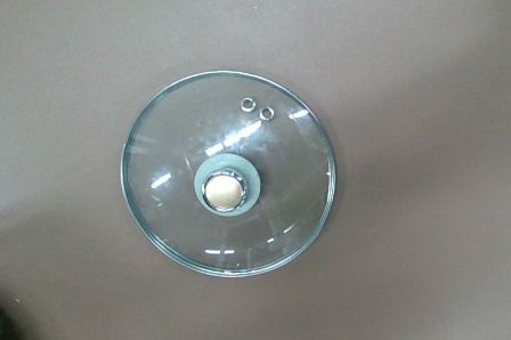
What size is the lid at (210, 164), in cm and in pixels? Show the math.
Real size ≈ 23.6 cm
Opposite edges: (134, 126), (324, 221)
Size in pixels = √((324 − 134)² + (221 − 126)²) = 212 px
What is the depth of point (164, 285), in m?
0.536
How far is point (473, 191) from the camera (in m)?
0.531
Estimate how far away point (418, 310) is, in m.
0.574
